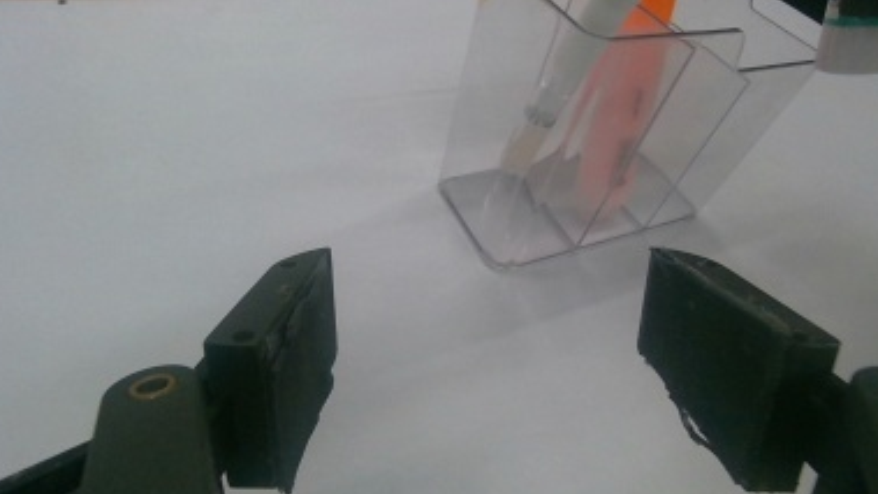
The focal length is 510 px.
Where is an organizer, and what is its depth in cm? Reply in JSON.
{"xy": [638, 142], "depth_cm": 17.7}
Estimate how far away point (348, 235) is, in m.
0.21
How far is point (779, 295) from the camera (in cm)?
23.2
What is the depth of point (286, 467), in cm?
7.6
